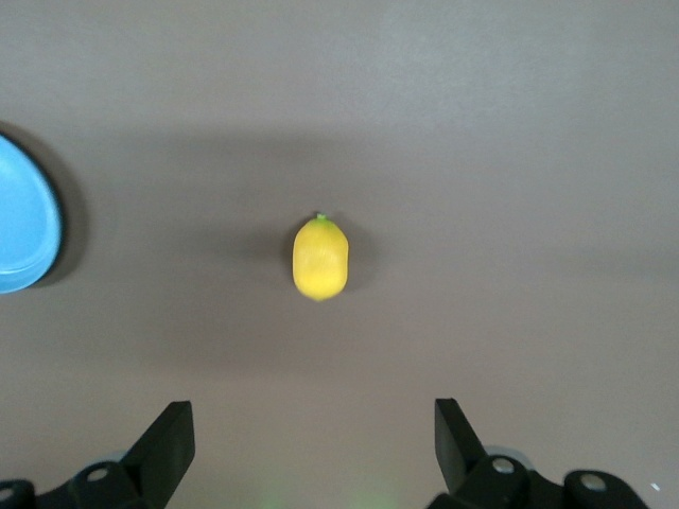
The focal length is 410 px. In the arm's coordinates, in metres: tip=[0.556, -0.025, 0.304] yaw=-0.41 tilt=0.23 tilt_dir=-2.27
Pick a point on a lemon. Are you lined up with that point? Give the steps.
Lemon: pixel (321, 244)
Where the gripper would land: (348, 218)
Offset right in the image ≈ -0.024 m
Offset up in the image ≈ -0.015 m
Image right, in the arm's axes = (cos(yaw), sin(yaw)) = (cos(-0.41), sin(-0.41)) = (0.917, -0.399)
Image up, in the arm's axes = (-sin(yaw), cos(yaw)) = (0.399, 0.917)
Move = offset right · image right + offset up · image up = -0.024 · (0.917, -0.399) + (-0.015) · (0.399, 0.917) = (-0.028, -0.004) m
New position = tip + move = (0.556, -0.025) + (-0.028, -0.004) = (0.528, -0.029) m
Length of the move = √((-0.028)² + (-0.004)²) = 0.028 m
Lined up (within 0.02 m)? 0.028 ≥ 0.02, so no
